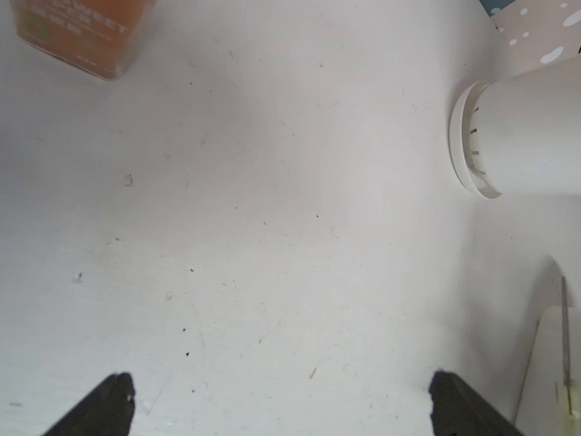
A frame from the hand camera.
the tall white slant-rimmed holder at (570, 127) forward offset from the gripper tips along the gripper's pointing direction (mm): 196
lateral correction for the tall white slant-rimmed holder at (570, 127): right
the orange spice bottle at (85, 1) sideways distance from gripper (mm; positive means right): -64
gripper line to the orange spice bottle at (85, 1), vertical (wrist cam) (mm; use signs: + is up): 94
end effector to the orange spice bottle at (85, 1) axial (mm): 58
